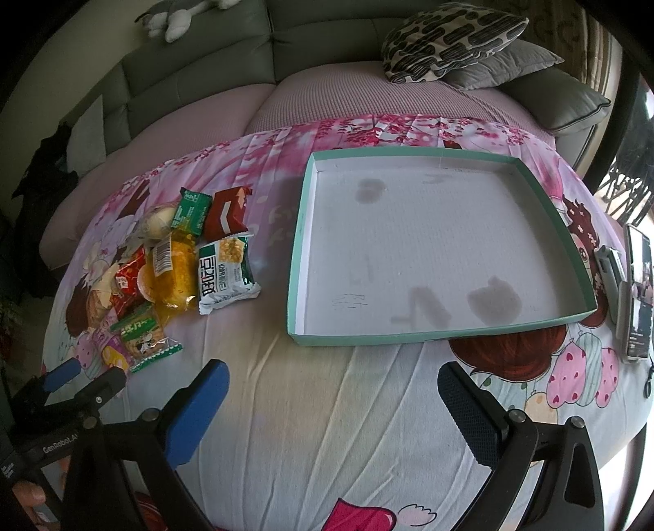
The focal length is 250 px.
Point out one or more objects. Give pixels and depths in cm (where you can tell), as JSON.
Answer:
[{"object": "tray", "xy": [294, 286], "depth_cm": 20.3}, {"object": "phone", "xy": [636, 294]}]

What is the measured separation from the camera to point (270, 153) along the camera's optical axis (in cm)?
35.5

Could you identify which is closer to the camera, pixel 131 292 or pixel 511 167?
pixel 131 292

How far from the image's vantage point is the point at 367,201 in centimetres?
27.0

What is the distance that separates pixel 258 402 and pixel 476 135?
1.637ft

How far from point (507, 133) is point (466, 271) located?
0.371m

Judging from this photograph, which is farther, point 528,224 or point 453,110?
point 453,110

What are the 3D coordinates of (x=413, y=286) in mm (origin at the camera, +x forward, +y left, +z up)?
(215, -73, 2)

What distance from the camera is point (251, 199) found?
0.305 meters

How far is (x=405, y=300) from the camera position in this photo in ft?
0.688

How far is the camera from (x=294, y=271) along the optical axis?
208mm

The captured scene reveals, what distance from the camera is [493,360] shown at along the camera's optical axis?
17.2 centimetres

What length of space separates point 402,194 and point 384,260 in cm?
9.7

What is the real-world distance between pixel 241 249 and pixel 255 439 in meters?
0.174

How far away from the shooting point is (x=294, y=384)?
0.626ft

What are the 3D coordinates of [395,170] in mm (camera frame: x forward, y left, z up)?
(292, -82, 152)

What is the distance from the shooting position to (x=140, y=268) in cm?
23.0

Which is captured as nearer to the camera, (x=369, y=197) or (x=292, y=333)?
(x=292, y=333)
